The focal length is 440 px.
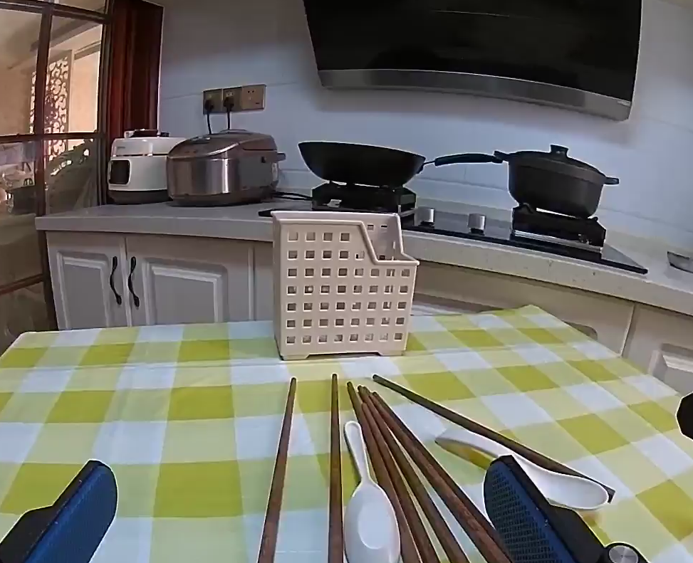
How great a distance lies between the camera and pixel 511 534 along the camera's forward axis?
8.4 cm

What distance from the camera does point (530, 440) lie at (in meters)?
0.330

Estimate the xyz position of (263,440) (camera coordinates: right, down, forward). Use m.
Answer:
(-0.061, 0.120, 0.311)

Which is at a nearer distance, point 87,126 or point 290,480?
point 290,480

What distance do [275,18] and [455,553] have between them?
158.7cm

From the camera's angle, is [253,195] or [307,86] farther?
[307,86]

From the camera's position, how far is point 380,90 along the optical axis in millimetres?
1282

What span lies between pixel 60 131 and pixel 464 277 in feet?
4.741

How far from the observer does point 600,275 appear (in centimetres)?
64.5

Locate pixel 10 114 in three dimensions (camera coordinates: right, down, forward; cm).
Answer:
(-106.7, -60.2, 105.4)

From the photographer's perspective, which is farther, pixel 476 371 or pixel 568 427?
pixel 476 371

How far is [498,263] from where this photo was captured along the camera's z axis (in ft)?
2.301

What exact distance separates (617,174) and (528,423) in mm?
1078

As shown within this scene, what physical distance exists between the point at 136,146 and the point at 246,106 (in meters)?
0.407

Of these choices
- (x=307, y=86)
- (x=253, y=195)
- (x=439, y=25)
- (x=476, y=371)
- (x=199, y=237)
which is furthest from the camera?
(x=307, y=86)

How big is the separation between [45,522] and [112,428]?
0.278m

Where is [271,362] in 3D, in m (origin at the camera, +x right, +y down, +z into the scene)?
(-0.078, 0.084, 0.446)

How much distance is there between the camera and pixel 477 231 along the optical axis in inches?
32.30

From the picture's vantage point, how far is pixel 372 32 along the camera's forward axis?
1.081m

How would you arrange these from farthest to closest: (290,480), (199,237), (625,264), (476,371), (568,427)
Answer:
(199,237), (625,264), (476,371), (568,427), (290,480)

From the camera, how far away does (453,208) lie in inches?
49.86

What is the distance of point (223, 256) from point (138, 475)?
69.5 centimetres

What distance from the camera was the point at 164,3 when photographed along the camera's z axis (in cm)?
140.6
